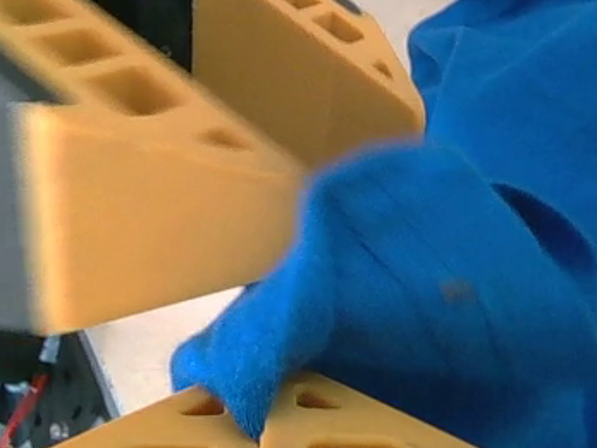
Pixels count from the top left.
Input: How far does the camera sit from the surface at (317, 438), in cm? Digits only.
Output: 7.5
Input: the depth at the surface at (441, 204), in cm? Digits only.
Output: 9.9
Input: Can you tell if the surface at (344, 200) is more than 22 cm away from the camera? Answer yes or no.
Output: No.
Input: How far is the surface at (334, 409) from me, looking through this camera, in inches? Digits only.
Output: 3.2
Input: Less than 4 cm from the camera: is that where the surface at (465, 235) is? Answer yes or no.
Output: No.
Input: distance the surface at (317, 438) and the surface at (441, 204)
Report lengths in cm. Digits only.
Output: 4.0
